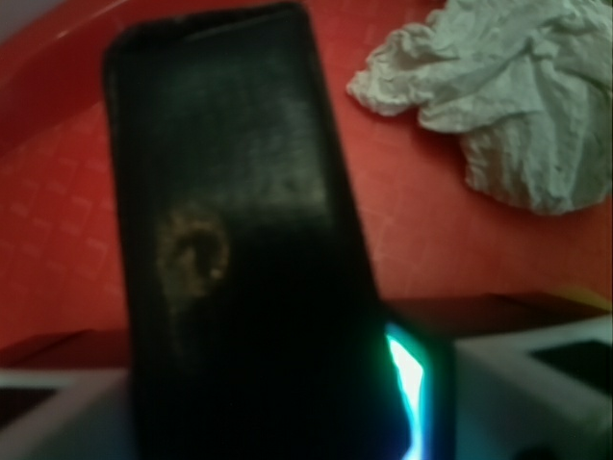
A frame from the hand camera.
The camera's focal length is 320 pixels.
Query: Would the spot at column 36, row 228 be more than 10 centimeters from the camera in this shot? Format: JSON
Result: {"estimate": false}
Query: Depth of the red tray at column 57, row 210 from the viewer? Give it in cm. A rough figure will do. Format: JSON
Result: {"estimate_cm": 7}
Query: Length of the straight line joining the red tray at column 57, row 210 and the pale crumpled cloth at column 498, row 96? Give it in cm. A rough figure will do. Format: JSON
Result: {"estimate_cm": 10}
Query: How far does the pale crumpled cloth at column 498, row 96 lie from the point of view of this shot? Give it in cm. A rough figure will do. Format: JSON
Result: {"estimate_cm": 6}
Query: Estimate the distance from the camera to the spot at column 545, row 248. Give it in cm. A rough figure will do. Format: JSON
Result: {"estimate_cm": 7}
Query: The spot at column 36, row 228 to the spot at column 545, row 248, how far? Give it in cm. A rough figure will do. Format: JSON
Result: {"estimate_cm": 12}
